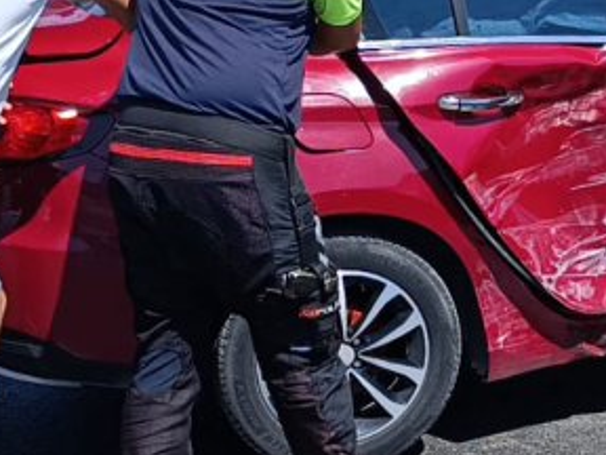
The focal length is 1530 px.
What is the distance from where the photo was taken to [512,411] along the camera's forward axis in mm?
4811

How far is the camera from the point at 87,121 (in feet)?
13.1

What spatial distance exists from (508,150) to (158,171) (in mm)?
1206

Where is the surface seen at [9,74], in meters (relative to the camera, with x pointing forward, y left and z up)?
(3.63, 0.68, 0.36)

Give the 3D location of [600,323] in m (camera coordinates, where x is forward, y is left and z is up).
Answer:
(4.46, -0.87, -0.28)

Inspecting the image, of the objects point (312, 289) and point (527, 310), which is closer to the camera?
point (312, 289)

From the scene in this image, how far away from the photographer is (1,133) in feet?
13.2

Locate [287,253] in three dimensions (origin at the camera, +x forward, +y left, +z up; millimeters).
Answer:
(3443, 33, -58)

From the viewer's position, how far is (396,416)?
4270 mm

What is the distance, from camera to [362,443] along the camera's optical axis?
4.26 m

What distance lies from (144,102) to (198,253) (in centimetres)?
36

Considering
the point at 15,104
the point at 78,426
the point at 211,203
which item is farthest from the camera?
the point at 78,426

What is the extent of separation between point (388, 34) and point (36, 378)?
4.30 ft

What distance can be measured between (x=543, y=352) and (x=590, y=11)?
101 centimetres

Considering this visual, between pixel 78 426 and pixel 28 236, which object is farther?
pixel 78 426

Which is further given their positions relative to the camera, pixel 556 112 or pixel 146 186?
pixel 556 112

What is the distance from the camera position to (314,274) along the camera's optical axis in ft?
11.4

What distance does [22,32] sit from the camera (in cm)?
361

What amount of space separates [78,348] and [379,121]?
98 cm

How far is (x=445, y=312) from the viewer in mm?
4210

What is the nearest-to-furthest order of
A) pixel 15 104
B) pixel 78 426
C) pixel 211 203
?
pixel 211 203, pixel 15 104, pixel 78 426

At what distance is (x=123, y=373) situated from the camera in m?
4.03

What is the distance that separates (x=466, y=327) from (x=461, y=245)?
26 centimetres
